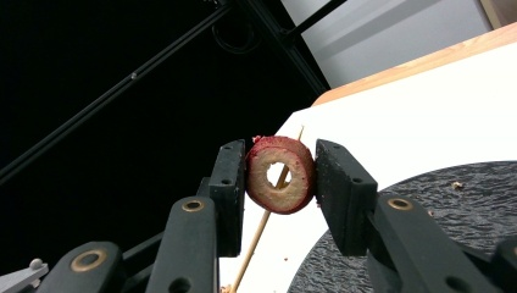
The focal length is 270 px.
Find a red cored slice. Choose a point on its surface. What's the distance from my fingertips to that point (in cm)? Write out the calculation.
Where the fingertips would meet: pixel (279, 161), depth: about 11.2 cm
Red cored slice: pixel (282, 149), depth: about 9.2 cm
Forward = object depth - fingertip depth = 9.2 - 11.2 = -2.0 cm
Right of the fingertips: about 0.0 cm
Down from the fingertips: about -0.5 cm
Straight-line distance = sqrt(forward^2 + right^2 + down^2) = sqrt((-2.0)^2 + 0.0^2 + (-0.5)^2) = 2.1 cm
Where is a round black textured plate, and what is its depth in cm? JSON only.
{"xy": [472, 210], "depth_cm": 15.6}
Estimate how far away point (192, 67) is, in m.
1.277
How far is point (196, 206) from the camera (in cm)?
7.1
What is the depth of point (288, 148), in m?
0.092
